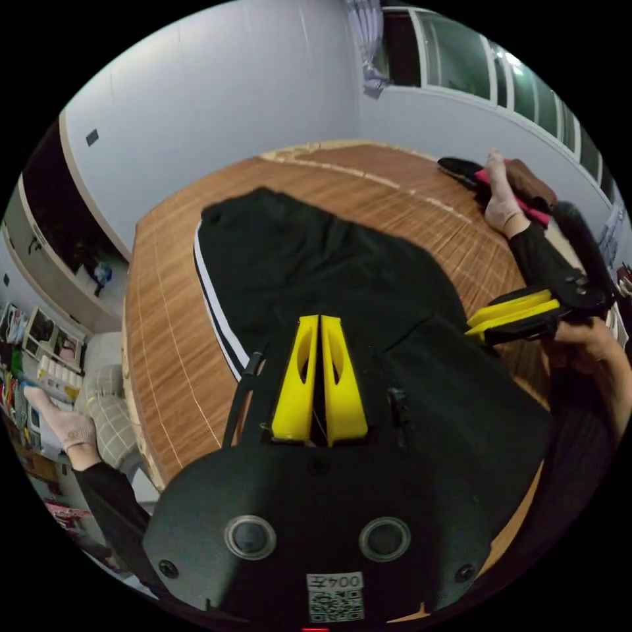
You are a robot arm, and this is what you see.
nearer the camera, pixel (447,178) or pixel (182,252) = Pixel (182,252)
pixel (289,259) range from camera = 12.3in
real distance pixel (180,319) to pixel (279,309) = 8.2in
